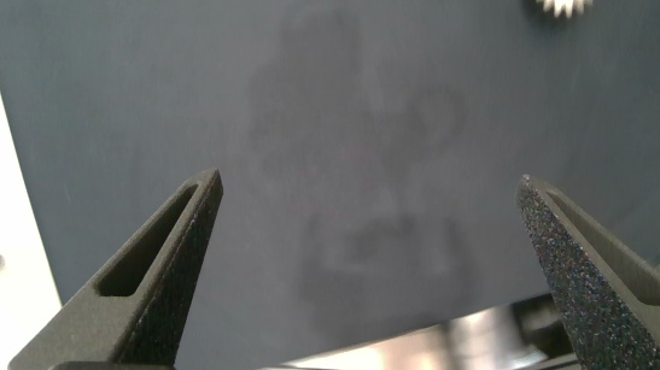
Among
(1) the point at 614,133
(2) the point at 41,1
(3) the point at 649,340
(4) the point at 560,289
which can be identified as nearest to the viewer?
(3) the point at 649,340

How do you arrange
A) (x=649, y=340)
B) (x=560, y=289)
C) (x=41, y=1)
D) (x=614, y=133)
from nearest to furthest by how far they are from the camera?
(x=649, y=340) < (x=560, y=289) < (x=614, y=133) < (x=41, y=1)

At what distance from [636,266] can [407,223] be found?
8.28 inches

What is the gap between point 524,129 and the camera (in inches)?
11.35

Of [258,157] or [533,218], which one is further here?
[258,157]

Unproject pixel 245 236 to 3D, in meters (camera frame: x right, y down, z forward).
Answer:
(-0.066, 0.041, 0.308)

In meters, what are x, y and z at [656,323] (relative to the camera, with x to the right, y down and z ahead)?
(0.061, 0.026, 0.070)

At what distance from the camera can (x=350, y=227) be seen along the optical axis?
0.30 m

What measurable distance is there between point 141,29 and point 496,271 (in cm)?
33.9

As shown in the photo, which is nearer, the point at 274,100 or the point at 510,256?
the point at 510,256

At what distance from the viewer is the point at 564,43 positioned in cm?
28.7

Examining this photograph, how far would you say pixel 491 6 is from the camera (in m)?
0.29

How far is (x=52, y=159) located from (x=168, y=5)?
0.525ft

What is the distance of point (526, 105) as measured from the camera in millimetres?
289

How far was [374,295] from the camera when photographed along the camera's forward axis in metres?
0.29

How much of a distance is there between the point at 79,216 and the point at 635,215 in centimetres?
43.1

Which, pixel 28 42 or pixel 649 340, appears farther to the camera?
pixel 28 42

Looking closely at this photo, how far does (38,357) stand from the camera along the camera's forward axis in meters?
0.06

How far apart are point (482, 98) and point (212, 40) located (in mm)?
215

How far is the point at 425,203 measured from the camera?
294 mm

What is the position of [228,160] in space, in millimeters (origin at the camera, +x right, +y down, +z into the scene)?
(-80, -19, 312)

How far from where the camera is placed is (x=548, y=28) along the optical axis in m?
0.29

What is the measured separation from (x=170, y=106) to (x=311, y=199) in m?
0.14
